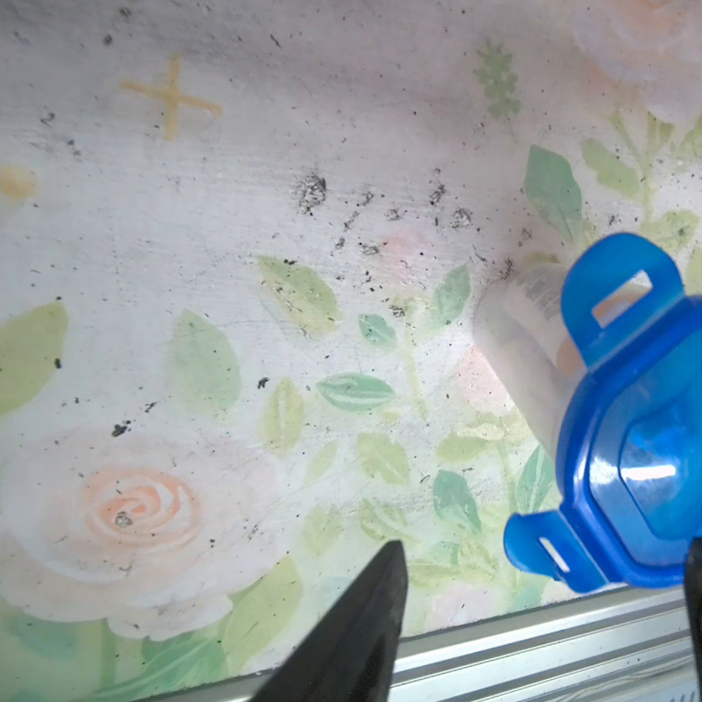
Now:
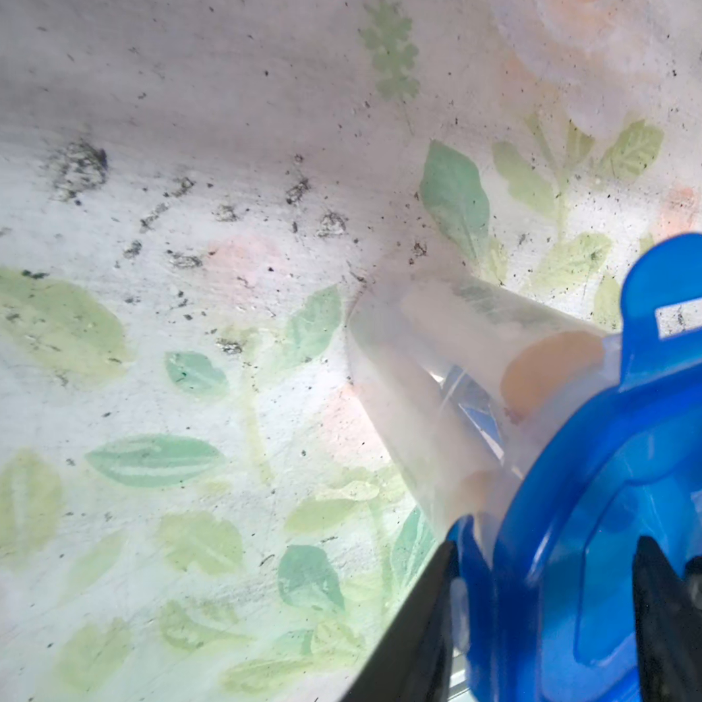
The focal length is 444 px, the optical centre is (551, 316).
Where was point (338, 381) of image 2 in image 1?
[470, 341]
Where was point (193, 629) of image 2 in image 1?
[378, 524]
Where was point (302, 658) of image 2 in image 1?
[452, 567]
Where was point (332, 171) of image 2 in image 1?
[460, 177]
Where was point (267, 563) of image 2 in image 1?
[425, 481]
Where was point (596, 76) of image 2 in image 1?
[671, 70]
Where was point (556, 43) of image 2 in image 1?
[631, 49]
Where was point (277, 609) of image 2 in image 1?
[432, 520]
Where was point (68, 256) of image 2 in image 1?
[306, 249]
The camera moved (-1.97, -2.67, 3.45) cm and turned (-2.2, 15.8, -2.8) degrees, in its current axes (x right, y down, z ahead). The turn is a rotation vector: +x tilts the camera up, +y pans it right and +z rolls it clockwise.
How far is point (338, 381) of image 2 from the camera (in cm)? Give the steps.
Same point in image 1: (470, 341)
Lens distortion: small
Corrected for the turn = (470, 341) rotated by (2.2, -15.8, 2.8) degrees = (333, 318)
Parallax in y = 318 - 381 = -63 px
Pixels from centre = 318 - 316 = 2 px
Depth = (focal length * move down - pixels from centre * move ahead) / parallax = (444 * (-2.67) - 2 * 3.45) / (-63) = (-1185.48 - 6.9) / (-63) = -1192.38 / (-63) = 18.9 cm
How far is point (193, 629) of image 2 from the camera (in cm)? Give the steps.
Same point in image 1: (378, 524)
Lens distortion: small, but non-square pixels can throw off triangulation
Depth by eye ≈ 18.3 cm
